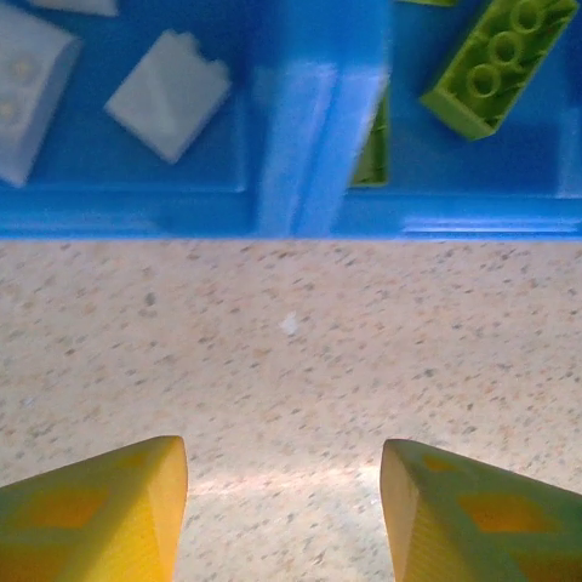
Prompt: Which side edge, right or left, would the lime green lego at [477, 90] leave the frame through if it took the shortest horizontal path out?
(a) right
(b) left
Response: a

Prompt: If this photo were flipped top-to-bottom, on which side would the lime green lego at [477, 90] appear, right or left?
(a) right
(b) left
Response: a

